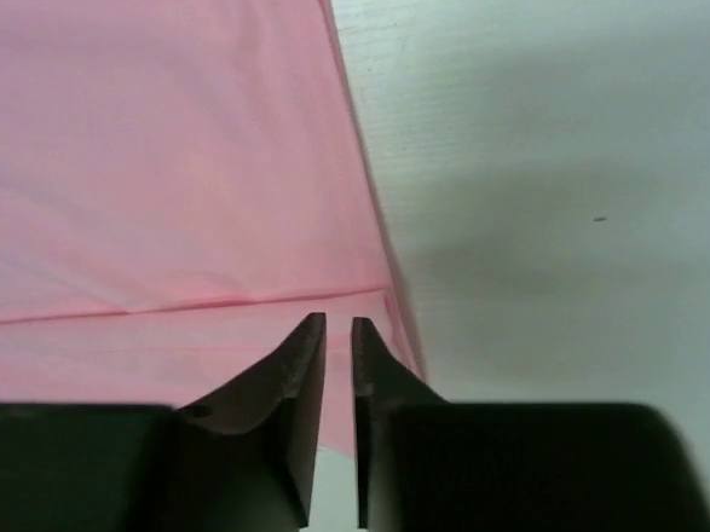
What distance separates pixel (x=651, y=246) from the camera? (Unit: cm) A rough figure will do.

18 cm

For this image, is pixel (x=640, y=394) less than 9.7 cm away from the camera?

no

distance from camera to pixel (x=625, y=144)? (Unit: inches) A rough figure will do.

7 in

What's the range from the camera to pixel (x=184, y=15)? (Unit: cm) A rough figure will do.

18 cm

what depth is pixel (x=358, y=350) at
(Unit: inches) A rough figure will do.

4 in

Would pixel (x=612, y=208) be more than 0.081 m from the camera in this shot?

yes

